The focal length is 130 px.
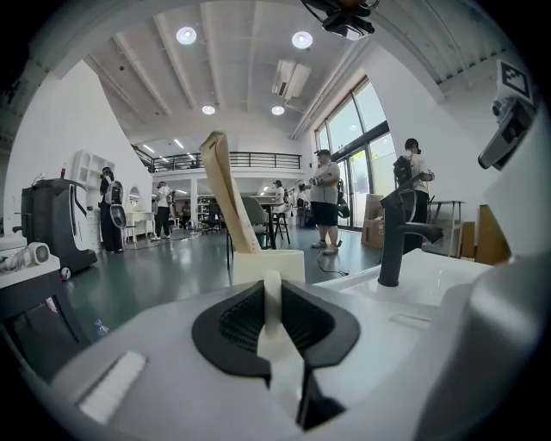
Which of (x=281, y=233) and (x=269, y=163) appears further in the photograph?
(x=269, y=163)

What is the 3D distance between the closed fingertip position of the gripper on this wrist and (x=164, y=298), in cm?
116.9

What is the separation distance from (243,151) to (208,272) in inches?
250.41

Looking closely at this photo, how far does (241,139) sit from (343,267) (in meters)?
7.05

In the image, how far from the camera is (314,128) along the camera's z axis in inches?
204.48

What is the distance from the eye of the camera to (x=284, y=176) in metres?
6.32

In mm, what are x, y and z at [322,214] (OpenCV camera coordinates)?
(797, -53, 1957)

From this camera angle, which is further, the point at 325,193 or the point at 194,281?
the point at 325,193

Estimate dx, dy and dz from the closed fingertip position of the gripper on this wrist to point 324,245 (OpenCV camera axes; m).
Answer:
(0.919, 0.421, 2.063)

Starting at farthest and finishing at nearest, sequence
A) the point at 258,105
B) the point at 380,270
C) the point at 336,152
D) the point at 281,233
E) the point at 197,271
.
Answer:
the point at 258,105
the point at 336,152
the point at 281,233
the point at 197,271
the point at 380,270

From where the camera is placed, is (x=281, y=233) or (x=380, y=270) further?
(x=281, y=233)

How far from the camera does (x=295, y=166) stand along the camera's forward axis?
21.940ft

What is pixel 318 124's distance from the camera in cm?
487.8

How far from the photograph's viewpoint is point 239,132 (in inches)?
235.35

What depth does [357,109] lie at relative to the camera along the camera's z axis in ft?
9.22

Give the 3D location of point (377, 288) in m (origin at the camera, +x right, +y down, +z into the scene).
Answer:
(0.205, 0.137, 0.191)

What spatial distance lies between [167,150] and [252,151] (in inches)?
219.49

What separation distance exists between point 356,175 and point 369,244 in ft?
7.91

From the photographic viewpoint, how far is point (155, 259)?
57.84 inches

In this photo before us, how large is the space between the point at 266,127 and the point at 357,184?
18.131 feet

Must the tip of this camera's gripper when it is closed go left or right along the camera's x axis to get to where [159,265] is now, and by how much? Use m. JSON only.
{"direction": "left", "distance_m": 1.420}

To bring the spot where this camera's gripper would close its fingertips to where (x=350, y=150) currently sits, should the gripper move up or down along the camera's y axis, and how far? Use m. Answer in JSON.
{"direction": "up", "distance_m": 2.179}

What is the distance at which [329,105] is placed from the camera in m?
3.71

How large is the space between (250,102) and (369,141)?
549.4 cm

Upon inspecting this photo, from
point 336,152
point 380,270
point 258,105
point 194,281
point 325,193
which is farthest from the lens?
point 258,105

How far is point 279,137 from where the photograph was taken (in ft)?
20.88

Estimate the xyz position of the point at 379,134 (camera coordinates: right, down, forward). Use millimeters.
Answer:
(2758, -2143, 2411)
